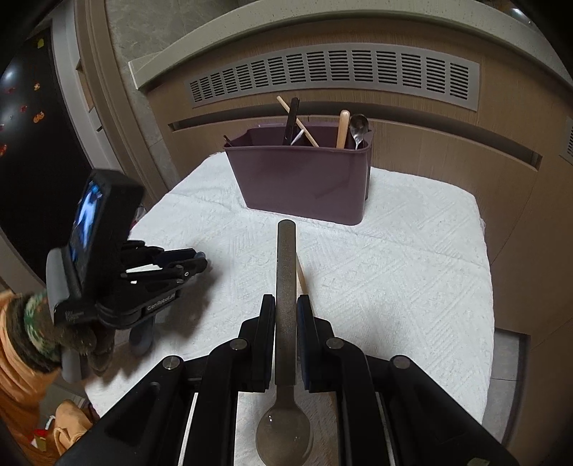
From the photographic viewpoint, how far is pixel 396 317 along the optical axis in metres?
0.18

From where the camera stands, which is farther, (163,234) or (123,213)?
(163,234)

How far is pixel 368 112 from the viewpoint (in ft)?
0.98

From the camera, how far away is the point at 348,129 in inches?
9.80

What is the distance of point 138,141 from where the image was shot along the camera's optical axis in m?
0.50

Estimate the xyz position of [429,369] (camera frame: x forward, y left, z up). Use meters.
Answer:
(0.138, -0.126, -0.110)

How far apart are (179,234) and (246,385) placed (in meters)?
0.31

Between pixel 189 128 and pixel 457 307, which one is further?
pixel 189 128

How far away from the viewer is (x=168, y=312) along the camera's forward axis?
0.747 ft

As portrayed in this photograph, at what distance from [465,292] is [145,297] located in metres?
0.30

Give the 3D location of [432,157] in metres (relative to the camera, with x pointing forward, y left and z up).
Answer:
(0.285, -0.243, 0.140)

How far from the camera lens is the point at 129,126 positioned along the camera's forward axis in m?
0.45

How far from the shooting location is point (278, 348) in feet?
0.34

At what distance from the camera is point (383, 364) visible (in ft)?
0.23

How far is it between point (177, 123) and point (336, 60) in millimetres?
483

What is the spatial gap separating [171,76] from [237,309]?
22.61 inches

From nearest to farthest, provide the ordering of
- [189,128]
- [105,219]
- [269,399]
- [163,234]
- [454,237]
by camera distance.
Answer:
[105,219]
[269,399]
[454,237]
[163,234]
[189,128]

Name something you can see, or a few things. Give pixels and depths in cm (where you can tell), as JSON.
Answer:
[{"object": "purple caddy", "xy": [304, 179], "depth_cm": 25.1}, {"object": "white towel", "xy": [394, 269], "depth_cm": 21.7}, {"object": "silver spoon", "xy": [358, 129], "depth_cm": 23.6}, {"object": "metal spoon", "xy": [285, 287], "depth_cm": 11.9}, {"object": "thin wooden chopstick", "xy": [301, 276]}, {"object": "vent grille", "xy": [333, 72], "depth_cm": 26.7}]
